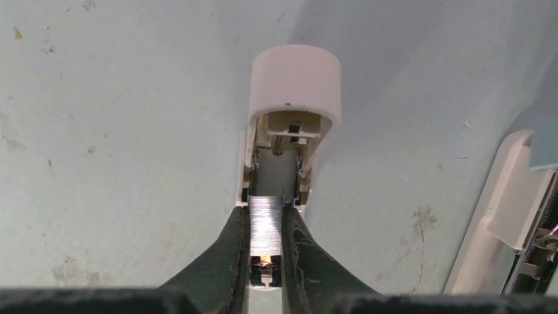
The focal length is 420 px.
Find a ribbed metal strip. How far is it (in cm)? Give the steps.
Position in the image: (268, 236)
Endpoints: (266, 196), (266, 255)
Span in the image = 255 − 196 = 59 px
Physical span ≈ 2.0 cm
Depth = focal length × physical span / span in the image = 420 × 2.0 / 59 = 14.2 cm
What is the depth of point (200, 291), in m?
0.077
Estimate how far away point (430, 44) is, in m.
0.161
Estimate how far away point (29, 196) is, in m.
0.166
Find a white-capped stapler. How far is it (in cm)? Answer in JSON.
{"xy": [294, 82], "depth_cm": 10.0}
